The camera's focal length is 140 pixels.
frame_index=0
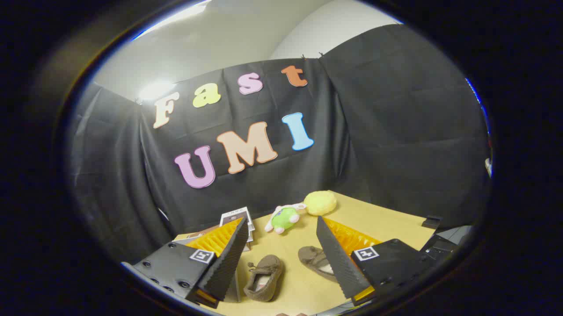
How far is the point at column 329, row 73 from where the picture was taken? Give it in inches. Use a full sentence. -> The camera is separated from the point at column 329, row 73 by 43.0 inches.
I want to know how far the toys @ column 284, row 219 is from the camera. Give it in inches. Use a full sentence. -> The toys @ column 284, row 219 appear at a camera distance of 23.8 inches.
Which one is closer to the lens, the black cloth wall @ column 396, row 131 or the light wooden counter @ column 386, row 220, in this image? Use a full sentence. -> From the camera's viewpoint, the closer of the black cloth wall @ column 396, row 131 and the light wooden counter @ column 386, row 220 is the light wooden counter.
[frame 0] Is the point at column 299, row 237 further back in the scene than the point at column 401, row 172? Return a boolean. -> False
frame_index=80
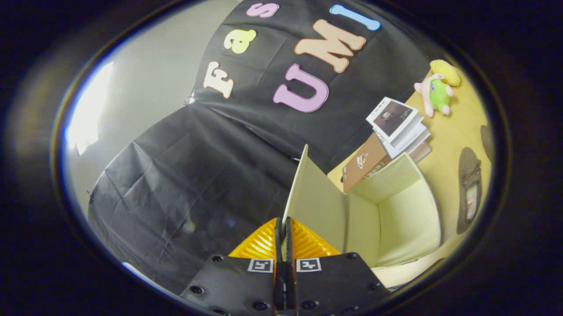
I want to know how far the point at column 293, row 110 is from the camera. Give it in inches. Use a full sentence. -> The distance between the lens and the point at column 293, row 110 is 35.4 inches.
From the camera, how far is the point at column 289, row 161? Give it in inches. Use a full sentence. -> The camera sees the point at column 289, row 161 at a depth of 38.9 inches.
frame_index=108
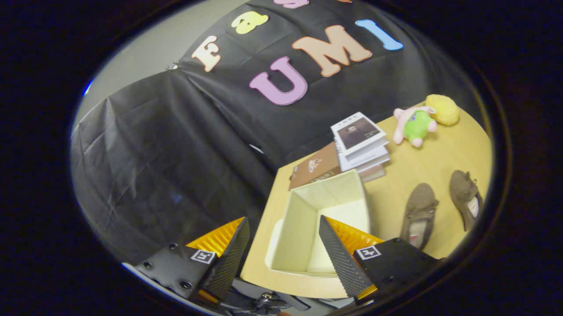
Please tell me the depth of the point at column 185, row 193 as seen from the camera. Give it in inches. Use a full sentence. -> Seen from the camera, the point at column 185, row 193 lies at a depth of 22.6 inches.
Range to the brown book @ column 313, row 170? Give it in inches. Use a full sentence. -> The camera is separated from the brown book @ column 313, row 170 by 23.4 inches.
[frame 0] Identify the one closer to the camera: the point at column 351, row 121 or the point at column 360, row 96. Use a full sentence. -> Measured from the camera, the closer of the point at column 351, row 121 and the point at column 360, row 96 is the point at column 360, row 96.
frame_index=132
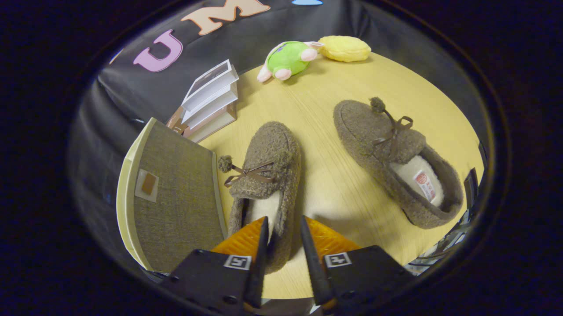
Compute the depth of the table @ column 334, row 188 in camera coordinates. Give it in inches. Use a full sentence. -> The range from the camera to the table @ column 334, row 188 is 7.5 inches.
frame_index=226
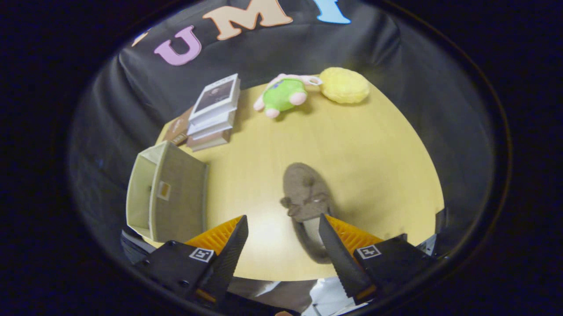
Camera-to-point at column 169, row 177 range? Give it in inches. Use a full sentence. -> The point at column 169, row 177 has a depth from the camera of 10.0 inches.
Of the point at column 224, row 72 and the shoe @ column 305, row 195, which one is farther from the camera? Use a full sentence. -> Of the shoe @ column 305, row 195 and the point at column 224, row 72, the more distant from the viewpoint is the point at column 224, row 72.
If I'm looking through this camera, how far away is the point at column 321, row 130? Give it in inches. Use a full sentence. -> In camera coordinates, the point at column 321, row 130 has a depth of 15.1 inches.
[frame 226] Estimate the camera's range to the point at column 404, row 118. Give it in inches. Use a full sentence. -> The camera is separated from the point at column 404, row 118 by 13.3 inches.
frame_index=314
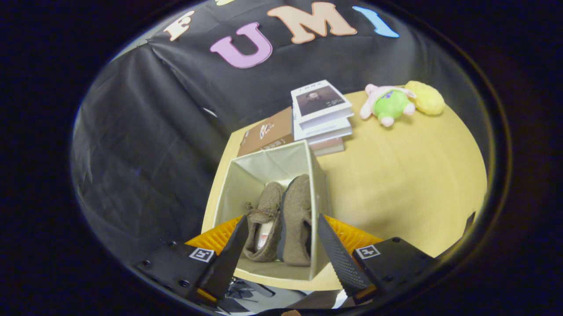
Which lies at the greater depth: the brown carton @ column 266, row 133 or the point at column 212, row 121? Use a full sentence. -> Given the brown carton @ column 266, row 133 and the point at column 212, row 121, the farther one from the lens is the point at column 212, row 121.
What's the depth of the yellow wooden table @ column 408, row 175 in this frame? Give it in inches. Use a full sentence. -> The yellow wooden table @ column 408, row 175 sits 10.7 inches from the camera.
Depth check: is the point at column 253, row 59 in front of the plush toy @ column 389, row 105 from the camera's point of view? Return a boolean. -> False
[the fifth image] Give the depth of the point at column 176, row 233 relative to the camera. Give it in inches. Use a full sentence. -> The camera sees the point at column 176, row 233 at a depth of 8.5 inches.
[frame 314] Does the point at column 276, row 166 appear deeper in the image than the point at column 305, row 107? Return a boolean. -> False
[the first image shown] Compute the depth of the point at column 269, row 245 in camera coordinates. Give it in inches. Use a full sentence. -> The camera is separated from the point at column 269, row 245 by 21.0 inches.
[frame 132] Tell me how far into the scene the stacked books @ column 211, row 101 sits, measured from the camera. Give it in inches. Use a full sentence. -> The estimated depth of the stacked books @ column 211, row 101 from the camera is 11.4 inches.
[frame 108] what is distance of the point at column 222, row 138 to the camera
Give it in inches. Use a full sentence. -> Seen from the camera, the point at column 222, row 138 lies at a depth of 32.9 inches.
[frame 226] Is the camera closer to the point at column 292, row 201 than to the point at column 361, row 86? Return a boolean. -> True
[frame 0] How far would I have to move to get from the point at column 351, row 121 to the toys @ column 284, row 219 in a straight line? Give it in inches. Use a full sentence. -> The Euclidean distance from the point at column 351, row 121 to the toys @ column 284, row 219 measures 40.8 inches.
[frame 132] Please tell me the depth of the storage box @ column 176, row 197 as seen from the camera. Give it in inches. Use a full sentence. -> From the lens, the storage box @ column 176, row 197 is about 6.2 inches away.
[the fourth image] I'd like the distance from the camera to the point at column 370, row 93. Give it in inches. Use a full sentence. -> Seen from the camera, the point at column 370, row 93 lies at a depth of 9.3 inches.
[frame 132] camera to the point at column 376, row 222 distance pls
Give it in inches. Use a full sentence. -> The camera is separated from the point at column 376, row 222 by 5.9 inches.
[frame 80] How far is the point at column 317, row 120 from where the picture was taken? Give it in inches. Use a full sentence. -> From where the picture was taken, the point at column 317, row 120 is about 35.7 inches away.
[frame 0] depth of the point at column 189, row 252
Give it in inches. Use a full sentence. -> Relative to the camera, the point at column 189, row 252 sits at a depth of 2.4 inches.
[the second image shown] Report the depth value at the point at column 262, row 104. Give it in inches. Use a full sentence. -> In camera coordinates, the point at column 262, row 104 has a depth of 36.2 inches.
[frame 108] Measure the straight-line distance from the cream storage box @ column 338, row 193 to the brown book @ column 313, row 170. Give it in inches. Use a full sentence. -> The actual distance between the cream storage box @ column 338, row 193 and the brown book @ column 313, row 170 is close to 9.3 inches.
